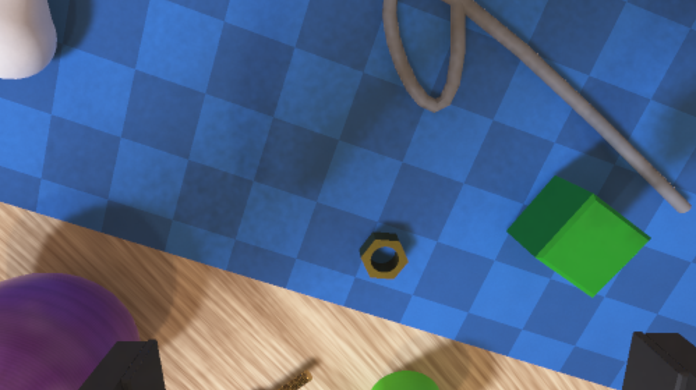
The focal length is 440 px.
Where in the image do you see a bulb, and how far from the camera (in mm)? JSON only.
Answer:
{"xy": [3, 18], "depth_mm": 123}

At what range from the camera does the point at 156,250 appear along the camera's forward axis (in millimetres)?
174

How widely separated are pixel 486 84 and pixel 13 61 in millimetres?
153

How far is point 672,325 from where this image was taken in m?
0.196

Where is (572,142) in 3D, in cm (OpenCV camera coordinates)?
(8.3, -1.9, 17.0)

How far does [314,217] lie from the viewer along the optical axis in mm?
173

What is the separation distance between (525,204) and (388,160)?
0.185 ft

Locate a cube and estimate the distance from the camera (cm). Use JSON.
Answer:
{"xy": [578, 234], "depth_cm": 15.1}

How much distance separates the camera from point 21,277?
144 mm

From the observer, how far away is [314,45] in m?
0.155

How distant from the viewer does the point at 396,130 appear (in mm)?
165

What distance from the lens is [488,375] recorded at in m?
0.200

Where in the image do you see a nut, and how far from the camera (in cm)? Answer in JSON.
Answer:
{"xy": [387, 266], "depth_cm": 17.6}

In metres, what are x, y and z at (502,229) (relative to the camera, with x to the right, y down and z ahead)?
(0.061, 0.014, 0.179)

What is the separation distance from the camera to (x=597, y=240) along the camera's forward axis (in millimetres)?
152

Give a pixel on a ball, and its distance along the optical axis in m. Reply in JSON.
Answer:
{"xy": [11, 362], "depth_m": 0.121}
